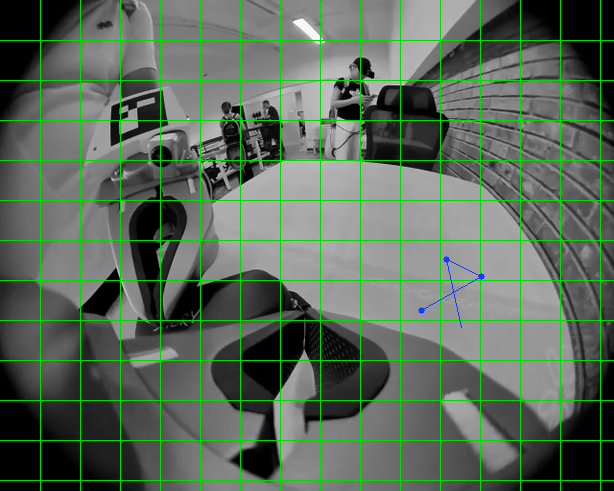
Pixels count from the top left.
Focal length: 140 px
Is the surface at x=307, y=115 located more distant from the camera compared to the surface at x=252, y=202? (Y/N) Y
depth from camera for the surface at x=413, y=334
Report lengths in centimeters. 10.3
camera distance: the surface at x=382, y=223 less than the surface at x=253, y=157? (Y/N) Y
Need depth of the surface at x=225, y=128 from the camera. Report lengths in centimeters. 153.3
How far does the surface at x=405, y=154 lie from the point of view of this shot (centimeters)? 70.3
